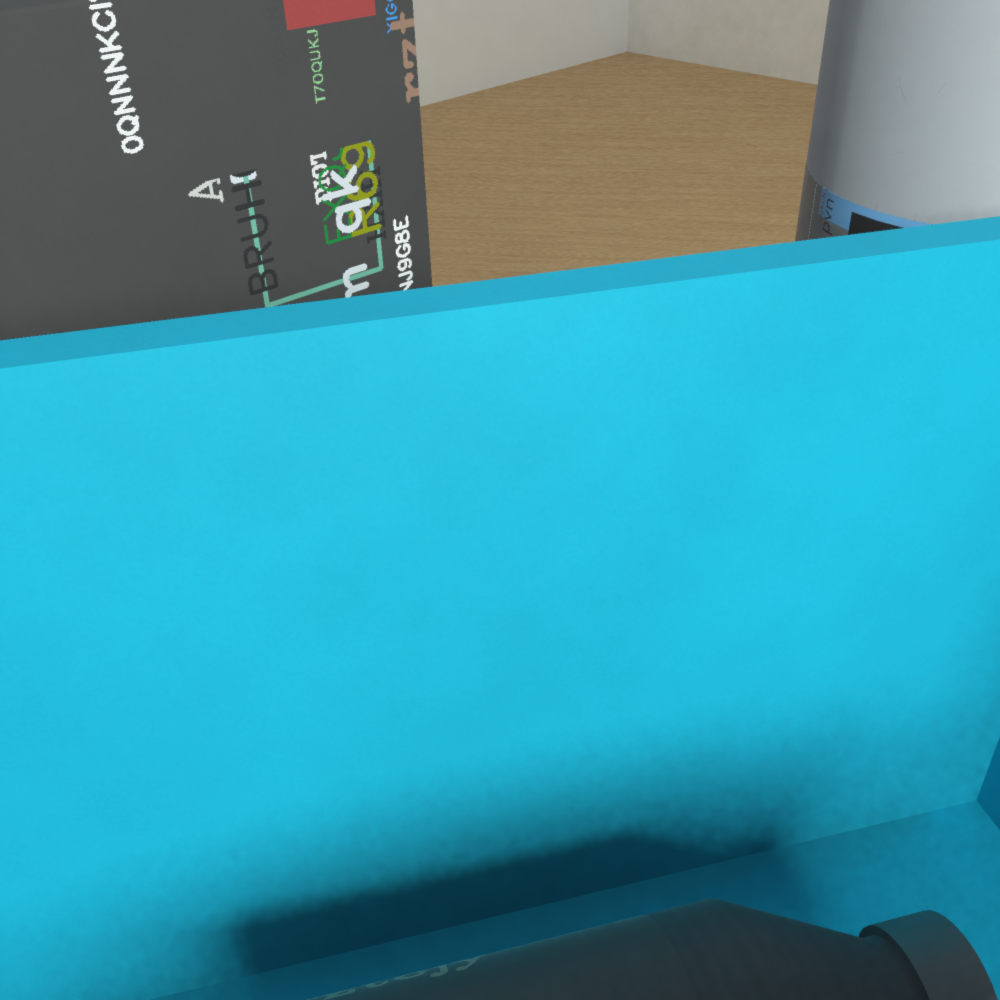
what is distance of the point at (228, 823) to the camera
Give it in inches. Its depth is about 8.6 inches.
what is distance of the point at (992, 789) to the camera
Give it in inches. Its depth is about 11.0 inches.
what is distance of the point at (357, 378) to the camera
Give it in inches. Its depth is about 6.6 inches.
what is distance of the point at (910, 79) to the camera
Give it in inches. Its depth is about 8.7 inches.
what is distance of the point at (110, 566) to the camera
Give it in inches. Its depth is about 6.9 inches.
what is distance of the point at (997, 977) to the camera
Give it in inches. Its depth is about 9.6 inches.
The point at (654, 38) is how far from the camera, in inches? 158.7 inches, roughly.
